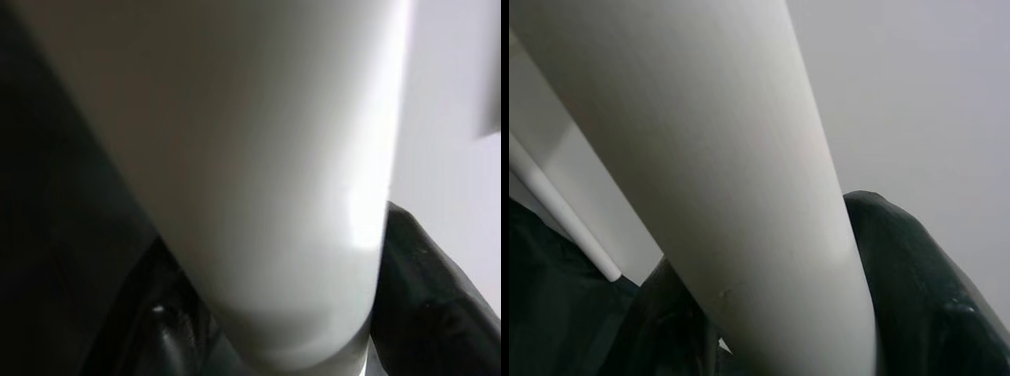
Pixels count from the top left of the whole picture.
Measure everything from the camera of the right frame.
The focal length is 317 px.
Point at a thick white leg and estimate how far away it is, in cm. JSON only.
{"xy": [713, 141], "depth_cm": 5.7}
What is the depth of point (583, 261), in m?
0.60
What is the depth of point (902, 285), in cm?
6.0
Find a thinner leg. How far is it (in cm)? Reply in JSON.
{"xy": [555, 207], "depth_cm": 57.3}
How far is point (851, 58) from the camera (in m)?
0.43
